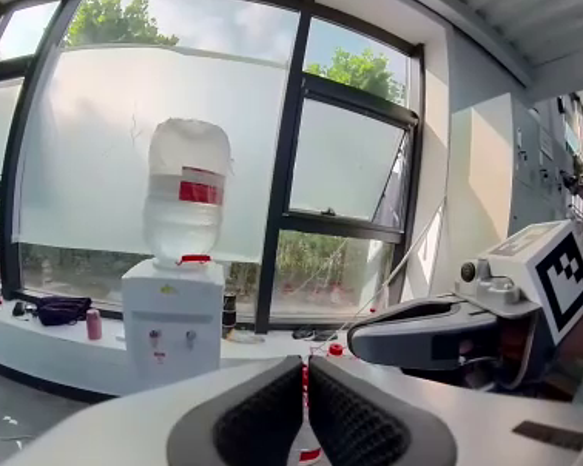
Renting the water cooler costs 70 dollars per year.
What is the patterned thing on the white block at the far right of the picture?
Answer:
A black-and-white square marker
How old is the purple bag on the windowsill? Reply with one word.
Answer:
Unknown
Looking at this photo, what's the depth of the surface at (244, 28)?
Answer:
roughly 120.0 cm
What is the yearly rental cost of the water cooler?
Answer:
It costs 70 dollars per year.
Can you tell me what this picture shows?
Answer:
A wrist-level view of a bright room with large dark-framed windows, a white water cooler topped with a big bottle, dark gripper fingers in front, and another gripper-like device with a black-and-white marker on the right.
